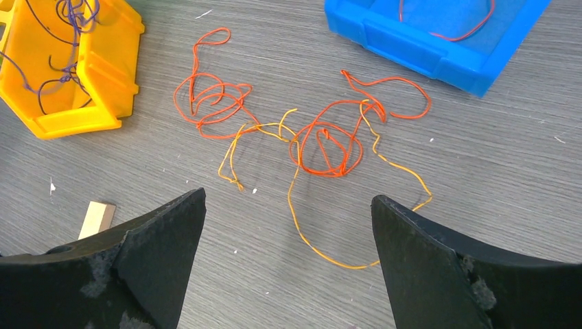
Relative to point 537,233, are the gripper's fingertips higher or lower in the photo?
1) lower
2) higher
2
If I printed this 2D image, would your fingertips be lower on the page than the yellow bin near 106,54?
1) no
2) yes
2
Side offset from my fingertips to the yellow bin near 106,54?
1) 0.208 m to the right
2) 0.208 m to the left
2
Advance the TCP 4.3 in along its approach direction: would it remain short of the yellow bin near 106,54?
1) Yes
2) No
1
